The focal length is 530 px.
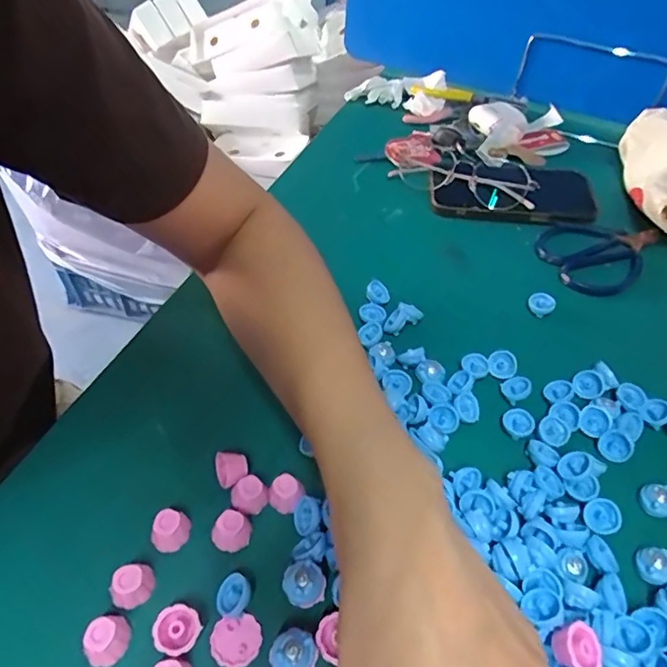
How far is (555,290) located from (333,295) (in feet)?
0.70

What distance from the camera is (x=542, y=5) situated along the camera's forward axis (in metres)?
0.51

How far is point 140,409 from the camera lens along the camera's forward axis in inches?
13.10

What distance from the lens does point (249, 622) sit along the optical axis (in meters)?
0.26

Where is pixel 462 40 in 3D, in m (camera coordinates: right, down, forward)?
(0.150, -0.342, 0.619)

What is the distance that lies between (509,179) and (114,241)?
77.9 cm

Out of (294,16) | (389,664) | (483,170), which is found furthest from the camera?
(294,16)

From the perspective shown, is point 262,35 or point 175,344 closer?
point 175,344

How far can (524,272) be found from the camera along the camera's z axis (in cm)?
42.8

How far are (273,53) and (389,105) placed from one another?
0.51 m

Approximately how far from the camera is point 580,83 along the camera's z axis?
0.60m

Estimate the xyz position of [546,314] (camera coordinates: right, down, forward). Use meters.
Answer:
(0.159, -0.014, 0.397)

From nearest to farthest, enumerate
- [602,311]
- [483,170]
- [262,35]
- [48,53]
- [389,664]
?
1. [389,664]
2. [48,53]
3. [602,311]
4. [483,170]
5. [262,35]

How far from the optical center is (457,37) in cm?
62.2

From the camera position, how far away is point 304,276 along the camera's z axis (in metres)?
0.29

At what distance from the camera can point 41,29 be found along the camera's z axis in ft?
0.67

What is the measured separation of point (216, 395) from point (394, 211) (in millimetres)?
240

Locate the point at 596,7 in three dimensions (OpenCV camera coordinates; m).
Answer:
(0.244, -0.303, 0.493)

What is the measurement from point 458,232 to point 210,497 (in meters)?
0.30

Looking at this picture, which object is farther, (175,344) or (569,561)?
(175,344)

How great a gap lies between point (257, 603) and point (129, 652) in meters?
0.06

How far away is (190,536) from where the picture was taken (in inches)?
11.20

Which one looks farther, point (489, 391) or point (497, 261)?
point (497, 261)
